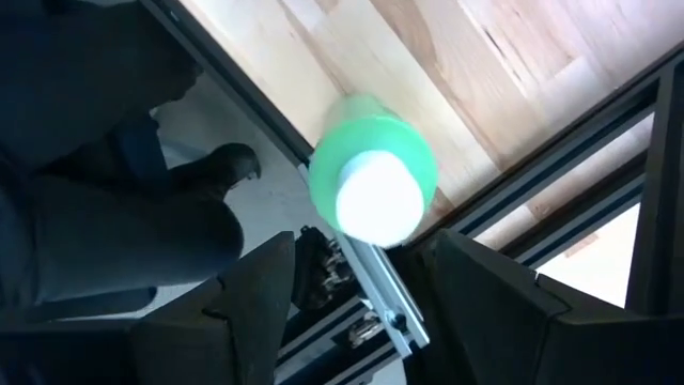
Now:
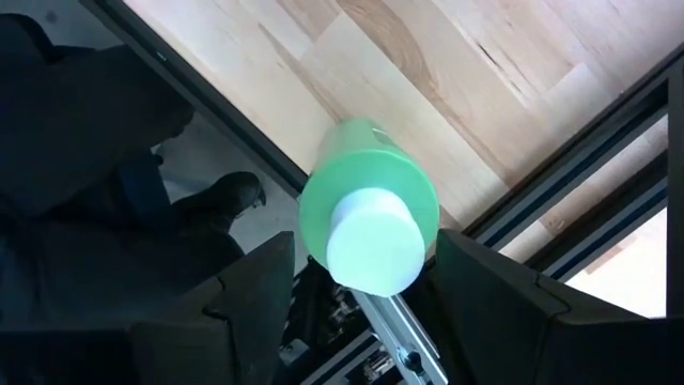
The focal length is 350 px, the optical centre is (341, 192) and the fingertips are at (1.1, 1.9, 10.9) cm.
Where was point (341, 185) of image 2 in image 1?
[350, 147]
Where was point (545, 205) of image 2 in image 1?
[532, 191]
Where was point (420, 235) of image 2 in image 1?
[421, 196]
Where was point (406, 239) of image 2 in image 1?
[408, 197]
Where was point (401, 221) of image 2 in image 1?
[405, 182]
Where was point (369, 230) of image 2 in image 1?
[375, 188]
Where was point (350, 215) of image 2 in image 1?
[358, 173]
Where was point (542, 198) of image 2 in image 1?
[530, 183]
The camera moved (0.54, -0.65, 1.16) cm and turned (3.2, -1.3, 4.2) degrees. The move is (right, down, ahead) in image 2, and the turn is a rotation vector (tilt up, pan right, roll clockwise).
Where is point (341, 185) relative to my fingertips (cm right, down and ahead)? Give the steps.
Same point in image 1: (350, 147)
Lens distortion: small
Corrected for the turn = (350, 147) rotated by (-3.2, 1.3, -4.2) degrees = (355, 166)
Disparity in y = 166 − 185 = -19 px
Pixels from centre = 166 − 192 = -26 px
Depth = (focal length × move down − pixels from centre × move ahead) ÷ disparity = (350 × (-0.65) − (-26) × 1.16) ÷ (-19) = (-227.5 − (-30.16)) ÷ (-19) = -197.34 ÷ (-19) = 10.4 cm
Right of the camera = (x − centre x) × depth ÷ focal length = (341 − 341) × 10.4 ÷ 350 = 0.0 cm
Down from the camera = (y − centre y) × depth ÷ focal length = (185 − 192) × 10.4 ÷ 350 = -0.2 cm
Offset = (right, down, depth) − fingertips = (0.0, -0.2, 10.4) − (1.1, 1.9, 10.9) = (-1.1, -2.1, -0.5) cm
Between the fingers? no
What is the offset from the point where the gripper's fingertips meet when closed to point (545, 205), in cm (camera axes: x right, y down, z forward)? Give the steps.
Same point in image 1: (532, 191)
Lens distortion: small
Corrected for the turn = (532, 191) rotated by (-3.2, 1.3, -4.2) degrees = (543, 196)
Disparity in y = 196 − 205 = -9 px, too small to triangulate
Estimated depth ≈ 23.9 cm
Right of the camera ≈ 14.1 cm
Down from the camera ≈ 0.9 cm
Offset = (right, down, depth) − fingertips = (14.1, 0.9, 23.9) − (1.1, 1.9, 10.9) = (13.0, -1.0, 13.0) cm
Between the fingers? no
